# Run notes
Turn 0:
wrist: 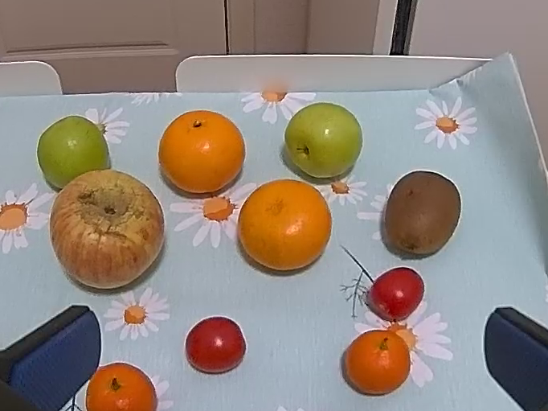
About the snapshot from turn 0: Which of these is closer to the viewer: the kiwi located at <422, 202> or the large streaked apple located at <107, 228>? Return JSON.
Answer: {"answer": "large streaked apple"}
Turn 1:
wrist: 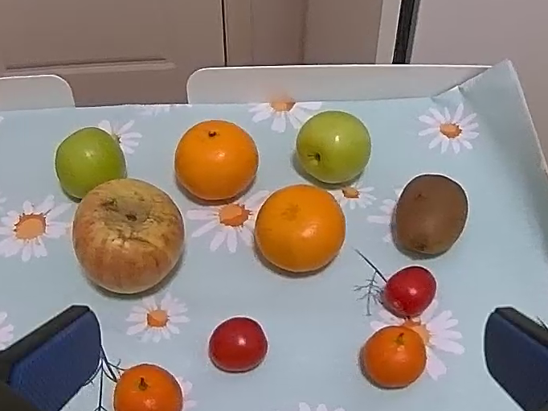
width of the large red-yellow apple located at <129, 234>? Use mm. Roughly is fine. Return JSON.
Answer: {"answer_mm": 70}
